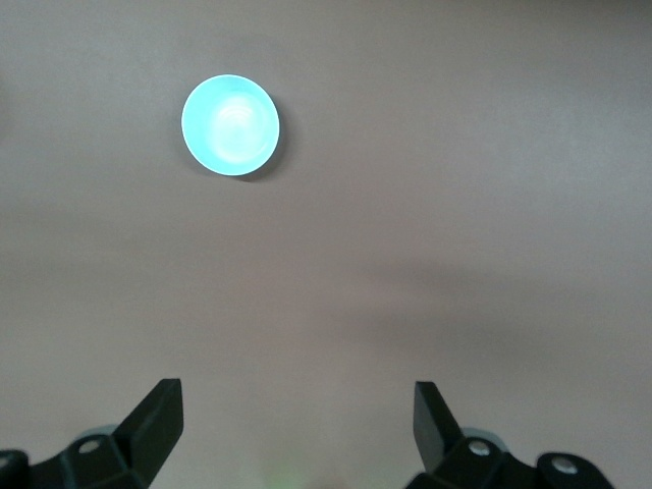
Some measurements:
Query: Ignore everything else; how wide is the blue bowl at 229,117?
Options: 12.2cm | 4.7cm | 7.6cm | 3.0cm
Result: 12.2cm
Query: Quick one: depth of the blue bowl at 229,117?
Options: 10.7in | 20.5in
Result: 20.5in
